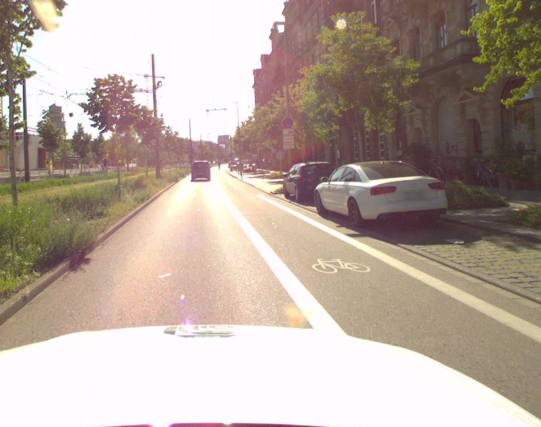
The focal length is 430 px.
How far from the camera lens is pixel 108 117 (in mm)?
15928

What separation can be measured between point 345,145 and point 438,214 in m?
25.9

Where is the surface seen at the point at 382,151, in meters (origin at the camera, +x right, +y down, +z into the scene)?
(7.02, -4.06, 29.56)

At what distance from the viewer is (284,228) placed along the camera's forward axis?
10.3 m

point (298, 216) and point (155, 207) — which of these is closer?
point (298, 216)

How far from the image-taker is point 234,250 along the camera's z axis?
24.8ft

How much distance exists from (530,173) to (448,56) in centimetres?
603

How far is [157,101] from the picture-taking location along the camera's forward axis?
30940 mm

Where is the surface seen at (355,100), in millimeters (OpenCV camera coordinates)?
(3319, -4620, 18151)

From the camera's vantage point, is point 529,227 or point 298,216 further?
point 298,216

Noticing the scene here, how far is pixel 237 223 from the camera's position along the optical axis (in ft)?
35.8

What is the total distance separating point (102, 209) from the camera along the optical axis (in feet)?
41.1

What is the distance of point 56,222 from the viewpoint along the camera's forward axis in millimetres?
6868

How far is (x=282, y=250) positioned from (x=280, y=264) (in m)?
1.11

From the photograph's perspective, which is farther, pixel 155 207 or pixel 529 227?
pixel 155 207

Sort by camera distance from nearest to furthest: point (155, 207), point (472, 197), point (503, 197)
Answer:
point (472, 197), point (503, 197), point (155, 207)

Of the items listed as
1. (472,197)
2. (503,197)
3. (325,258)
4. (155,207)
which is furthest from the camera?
(155,207)

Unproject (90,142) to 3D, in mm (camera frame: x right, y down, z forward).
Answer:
(-19862, -7522, 44142)

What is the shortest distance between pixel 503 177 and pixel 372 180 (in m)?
8.80

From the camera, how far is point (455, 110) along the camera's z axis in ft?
68.0

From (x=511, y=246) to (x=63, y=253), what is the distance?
7.03 metres

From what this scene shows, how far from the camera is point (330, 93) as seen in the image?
17.8 m

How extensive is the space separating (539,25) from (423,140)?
1699cm
